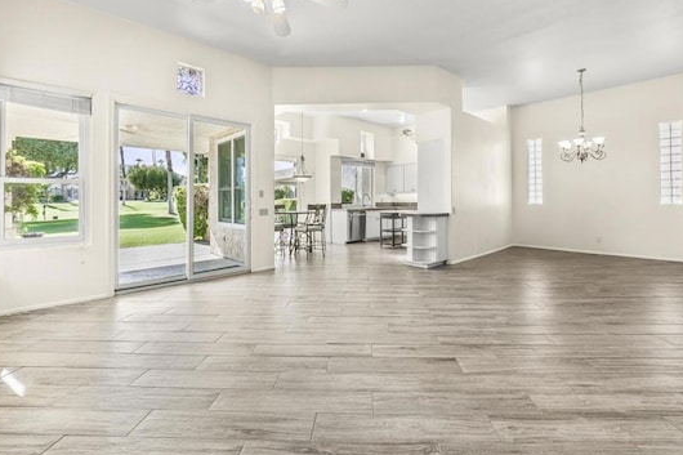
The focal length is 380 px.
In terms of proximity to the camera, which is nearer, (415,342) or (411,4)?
(415,342)

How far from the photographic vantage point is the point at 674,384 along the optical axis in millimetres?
2257

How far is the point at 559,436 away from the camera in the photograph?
1.79 m

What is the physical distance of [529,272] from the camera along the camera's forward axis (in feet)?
19.6

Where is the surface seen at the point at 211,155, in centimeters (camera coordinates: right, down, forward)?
(-209, -119, 617)

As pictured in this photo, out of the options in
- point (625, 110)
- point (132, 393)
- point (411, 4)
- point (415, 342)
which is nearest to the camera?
point (132, 393)

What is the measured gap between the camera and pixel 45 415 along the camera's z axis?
6.89ft

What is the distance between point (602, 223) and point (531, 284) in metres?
4.11

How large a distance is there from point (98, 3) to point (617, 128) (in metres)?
9.00

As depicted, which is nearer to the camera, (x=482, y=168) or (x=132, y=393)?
(x=132, y=393)

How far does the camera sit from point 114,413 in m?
2.11

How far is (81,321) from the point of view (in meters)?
3.74

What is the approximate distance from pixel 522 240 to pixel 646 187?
2781 mm

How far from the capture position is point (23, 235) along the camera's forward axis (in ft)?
13.7

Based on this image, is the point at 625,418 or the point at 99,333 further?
the point at 99,333

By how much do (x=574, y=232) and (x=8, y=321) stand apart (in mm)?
9598

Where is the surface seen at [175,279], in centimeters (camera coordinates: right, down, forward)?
(-230, 71, 542)

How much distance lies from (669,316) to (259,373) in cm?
388

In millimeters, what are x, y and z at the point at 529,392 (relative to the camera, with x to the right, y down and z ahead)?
(1106, 965, 2218)

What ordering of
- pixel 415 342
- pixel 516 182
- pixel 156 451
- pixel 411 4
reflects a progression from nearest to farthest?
pixel 156 451, pixel 415 342, pixel 411 4, pixel 516 182

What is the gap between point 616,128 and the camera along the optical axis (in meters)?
7.42

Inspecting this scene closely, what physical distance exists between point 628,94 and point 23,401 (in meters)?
9.75

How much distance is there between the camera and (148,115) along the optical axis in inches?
201
